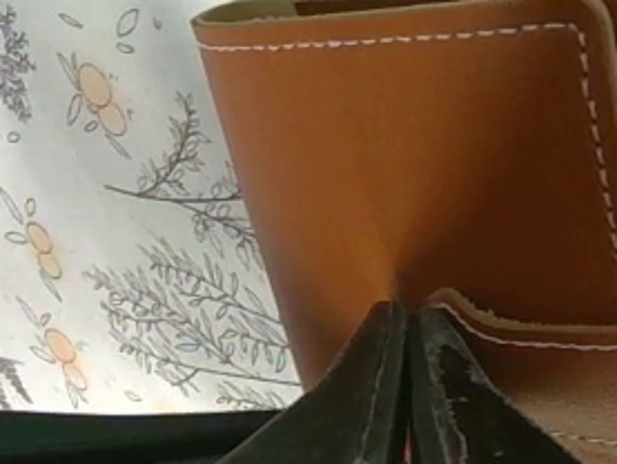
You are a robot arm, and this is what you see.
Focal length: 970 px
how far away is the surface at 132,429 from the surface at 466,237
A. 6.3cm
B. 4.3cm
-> A. 6.3cm
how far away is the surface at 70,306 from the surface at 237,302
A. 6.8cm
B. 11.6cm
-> A. 6.8cm
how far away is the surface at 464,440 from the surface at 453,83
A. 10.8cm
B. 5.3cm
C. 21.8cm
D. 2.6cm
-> B. 5.3cm
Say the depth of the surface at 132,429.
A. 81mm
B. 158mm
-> B. 158mm
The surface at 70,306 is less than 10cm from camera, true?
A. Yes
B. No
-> B. No
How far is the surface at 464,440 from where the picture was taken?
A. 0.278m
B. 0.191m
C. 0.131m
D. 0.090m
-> D. 0.090m
